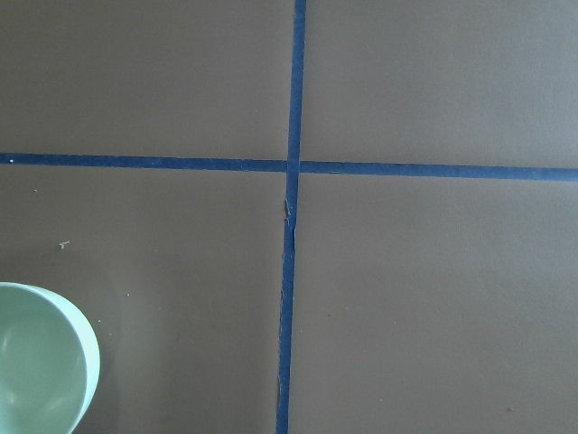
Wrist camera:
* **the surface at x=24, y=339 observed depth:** 36 cm.
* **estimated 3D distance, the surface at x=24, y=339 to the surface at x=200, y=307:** 15 cm.
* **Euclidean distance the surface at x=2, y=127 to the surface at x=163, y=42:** 16 cm.
